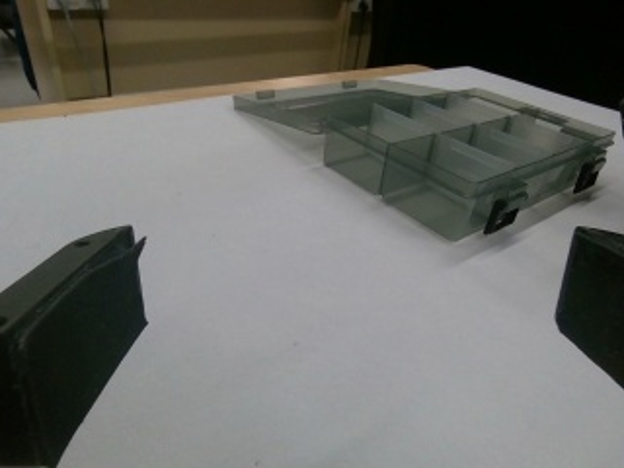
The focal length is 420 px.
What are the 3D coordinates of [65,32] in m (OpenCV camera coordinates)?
(-0.767, -0.629, 1.292)

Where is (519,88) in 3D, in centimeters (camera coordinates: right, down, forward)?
(29.2, -20.5, 59.8)

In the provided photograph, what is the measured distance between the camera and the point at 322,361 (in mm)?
178

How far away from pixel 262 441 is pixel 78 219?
0.172 meters

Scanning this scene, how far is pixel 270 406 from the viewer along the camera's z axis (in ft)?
0.518

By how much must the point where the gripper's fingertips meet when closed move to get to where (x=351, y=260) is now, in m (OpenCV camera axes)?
(0.015, 0.013, 0.126)

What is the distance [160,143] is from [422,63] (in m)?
1.300

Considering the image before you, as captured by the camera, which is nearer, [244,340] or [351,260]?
[244,340]

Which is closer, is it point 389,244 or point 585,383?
point 585,383

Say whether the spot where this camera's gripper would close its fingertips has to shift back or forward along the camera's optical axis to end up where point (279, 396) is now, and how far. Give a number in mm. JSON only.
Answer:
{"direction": "forward", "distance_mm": 50}

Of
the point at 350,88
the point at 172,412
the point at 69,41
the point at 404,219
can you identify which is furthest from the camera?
the point at 69,41

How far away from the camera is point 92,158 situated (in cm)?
30.3

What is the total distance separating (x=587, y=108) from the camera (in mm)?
546

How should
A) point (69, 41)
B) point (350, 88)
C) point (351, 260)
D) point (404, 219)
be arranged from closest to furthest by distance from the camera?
point (351, 260) → point (404, 219) → point (350, 88) → point (69, 41)

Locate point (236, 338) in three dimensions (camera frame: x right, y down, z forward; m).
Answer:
(-0.032, 0.045, 0.183)

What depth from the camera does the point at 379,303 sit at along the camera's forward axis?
21.1 centimetres

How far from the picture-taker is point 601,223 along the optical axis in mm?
302

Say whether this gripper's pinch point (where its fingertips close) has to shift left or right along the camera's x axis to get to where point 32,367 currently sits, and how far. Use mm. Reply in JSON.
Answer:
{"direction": "left", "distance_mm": 48}

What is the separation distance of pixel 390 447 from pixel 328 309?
0.070 metres

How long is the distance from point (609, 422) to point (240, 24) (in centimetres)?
172.5

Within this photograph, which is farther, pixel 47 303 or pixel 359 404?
pixel 359 404

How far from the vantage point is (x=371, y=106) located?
13.11 inches

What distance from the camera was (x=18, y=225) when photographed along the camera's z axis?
231 mm

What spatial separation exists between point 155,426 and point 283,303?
0.078m

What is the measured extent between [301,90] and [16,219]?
33.0cm

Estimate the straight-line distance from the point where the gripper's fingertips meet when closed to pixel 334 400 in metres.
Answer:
0.081

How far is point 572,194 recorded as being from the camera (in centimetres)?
33.4
